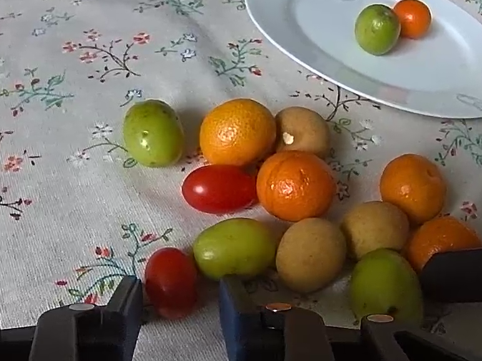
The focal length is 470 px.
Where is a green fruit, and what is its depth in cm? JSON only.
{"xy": [153, 131], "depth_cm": 20.1}
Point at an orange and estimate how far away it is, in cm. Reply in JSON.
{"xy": [296, 187], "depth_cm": 17.7}
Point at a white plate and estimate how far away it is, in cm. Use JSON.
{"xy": [456, 72], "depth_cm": 27.5}
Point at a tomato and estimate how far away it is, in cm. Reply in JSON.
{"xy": [216, 187], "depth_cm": 18.8}
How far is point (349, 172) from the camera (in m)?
0.21
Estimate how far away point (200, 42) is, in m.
0.28
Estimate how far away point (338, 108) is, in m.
0.25
